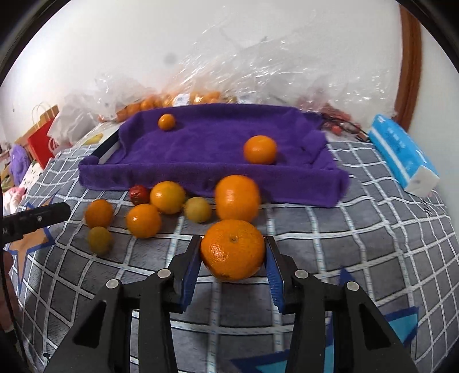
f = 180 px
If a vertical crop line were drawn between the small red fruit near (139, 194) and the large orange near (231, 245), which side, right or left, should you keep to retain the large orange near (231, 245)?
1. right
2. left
1.
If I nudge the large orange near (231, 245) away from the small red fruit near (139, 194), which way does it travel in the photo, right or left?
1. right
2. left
1.
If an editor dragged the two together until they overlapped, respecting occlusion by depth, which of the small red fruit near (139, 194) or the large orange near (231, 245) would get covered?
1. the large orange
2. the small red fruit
2.
